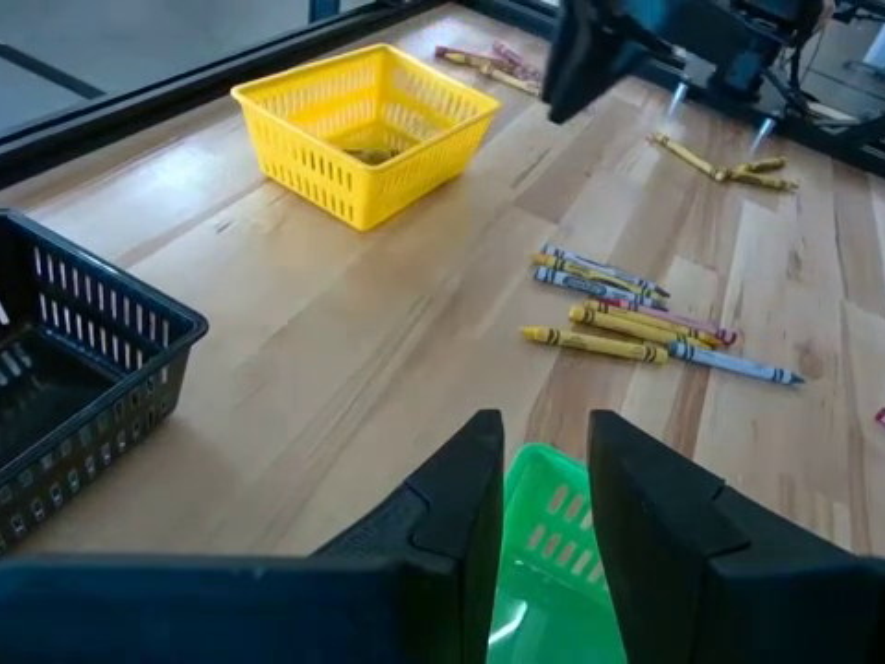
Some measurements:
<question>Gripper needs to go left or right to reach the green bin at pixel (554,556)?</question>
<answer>right</answer>
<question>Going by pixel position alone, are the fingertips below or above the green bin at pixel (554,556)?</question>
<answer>above</answer>
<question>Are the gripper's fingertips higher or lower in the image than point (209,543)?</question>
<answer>higher</answer>
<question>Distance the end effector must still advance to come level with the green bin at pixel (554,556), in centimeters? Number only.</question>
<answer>10</answer>
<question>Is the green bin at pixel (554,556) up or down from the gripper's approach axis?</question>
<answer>down</answer>
